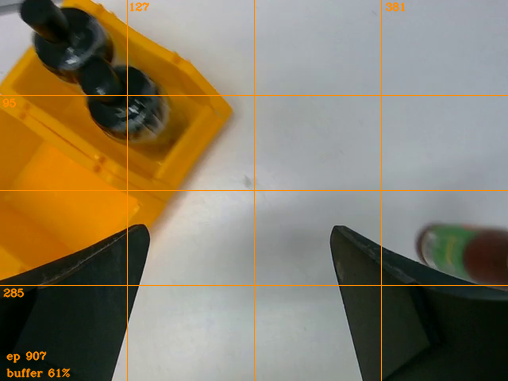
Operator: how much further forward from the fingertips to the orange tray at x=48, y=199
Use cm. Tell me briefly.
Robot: Around 13.8 centimetres to go.
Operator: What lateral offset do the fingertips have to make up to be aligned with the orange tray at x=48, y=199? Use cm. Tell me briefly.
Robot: Maybe 23.0 centimetres left.
